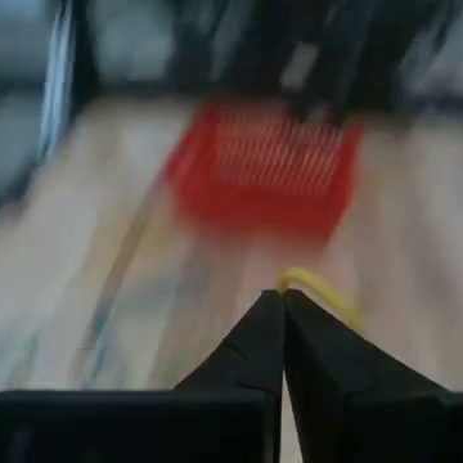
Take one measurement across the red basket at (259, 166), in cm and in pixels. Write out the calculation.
True size ≈ 16.6 cm
Edges: (172, 155), (352, 182)
Apparent size = √((352 - 172)² + (182 - 155)²) = 182 px
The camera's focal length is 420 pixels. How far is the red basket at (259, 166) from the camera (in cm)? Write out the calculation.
Distance from the camera = focal length × true size / apparent size = 420 × 16.6 / 182 = 38.3 cm
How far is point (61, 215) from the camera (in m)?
0.389
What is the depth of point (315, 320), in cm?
8.5
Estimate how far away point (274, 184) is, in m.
0.407
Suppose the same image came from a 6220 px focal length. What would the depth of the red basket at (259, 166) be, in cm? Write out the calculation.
Distance from the camera = focal length × true size / apparent size = 6220 × 16.6 / 182 = 567.3 cm
